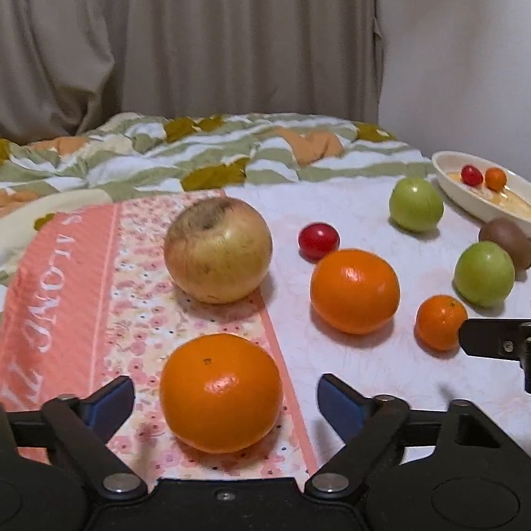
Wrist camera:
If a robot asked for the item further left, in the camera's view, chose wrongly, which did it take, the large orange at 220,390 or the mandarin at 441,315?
the mandarin
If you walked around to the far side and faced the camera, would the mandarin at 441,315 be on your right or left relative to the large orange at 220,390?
left
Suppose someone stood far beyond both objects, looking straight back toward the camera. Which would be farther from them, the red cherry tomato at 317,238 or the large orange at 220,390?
the large orange
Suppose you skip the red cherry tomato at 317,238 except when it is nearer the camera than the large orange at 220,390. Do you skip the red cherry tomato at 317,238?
yes
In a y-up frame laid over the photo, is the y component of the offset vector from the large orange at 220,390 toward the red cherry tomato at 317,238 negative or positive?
positive
